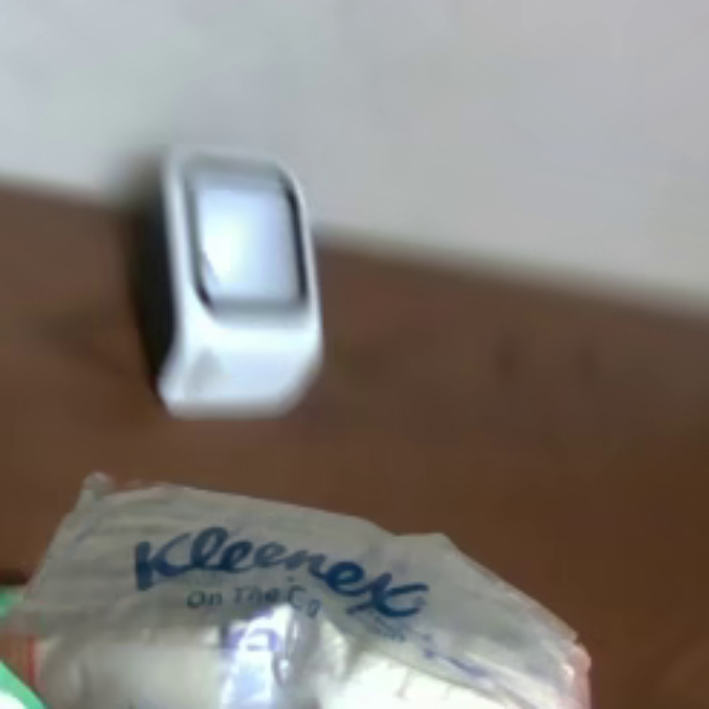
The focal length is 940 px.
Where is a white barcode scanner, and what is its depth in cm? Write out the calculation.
Location: (229, 301)
Opposite edges: (214, 150), (241, 416)
Apparent size = sqrt((241 - 214)^2 + (416 - 150)^2) = 267 px
Real size ≈ 15.1 cm
Depth = focal length * real size / apparent size = 940 * 15.1 / 267 = 53.2 cm
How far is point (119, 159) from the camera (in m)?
0.559
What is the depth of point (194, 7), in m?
0.472
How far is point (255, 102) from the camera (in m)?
0.539
